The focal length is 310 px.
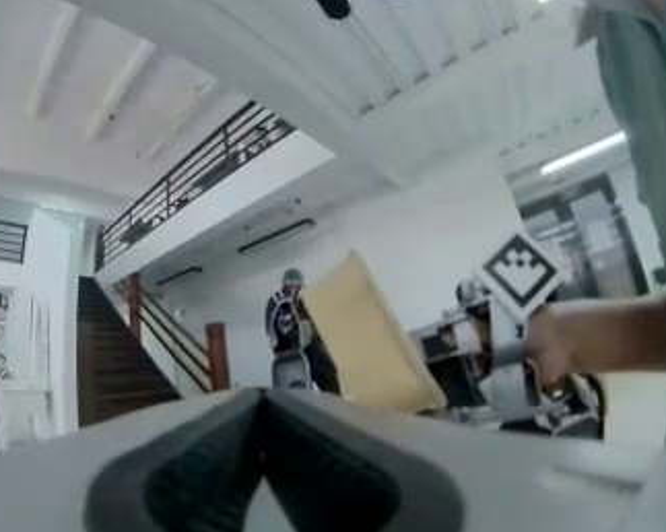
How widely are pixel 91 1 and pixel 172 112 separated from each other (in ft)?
19.633

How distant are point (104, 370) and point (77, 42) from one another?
552.8cm

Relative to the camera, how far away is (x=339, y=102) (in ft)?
7.437

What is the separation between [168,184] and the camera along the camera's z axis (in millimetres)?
4136

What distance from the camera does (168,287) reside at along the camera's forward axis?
537.1 cm

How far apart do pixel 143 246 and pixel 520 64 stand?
4.890 m

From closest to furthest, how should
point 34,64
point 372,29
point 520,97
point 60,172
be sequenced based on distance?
point 372,29, point 520,97, point 34,64, point 60,172

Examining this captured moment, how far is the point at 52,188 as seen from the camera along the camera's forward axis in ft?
16.287

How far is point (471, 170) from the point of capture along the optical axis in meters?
3.340

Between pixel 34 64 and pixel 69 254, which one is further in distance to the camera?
pixel 34 64

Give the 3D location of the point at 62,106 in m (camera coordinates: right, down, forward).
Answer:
(-5.533, -3.413, 4.440)

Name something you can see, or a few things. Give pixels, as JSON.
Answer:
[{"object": "container", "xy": [372, 330]}]

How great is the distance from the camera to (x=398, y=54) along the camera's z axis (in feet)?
6.333

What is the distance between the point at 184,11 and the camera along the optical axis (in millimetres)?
1005

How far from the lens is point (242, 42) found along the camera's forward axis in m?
1.324

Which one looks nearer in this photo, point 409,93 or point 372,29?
point 372,29

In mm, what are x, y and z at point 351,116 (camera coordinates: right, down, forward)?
(190, -1211, 2422)

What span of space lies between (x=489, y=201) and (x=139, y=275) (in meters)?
4.922
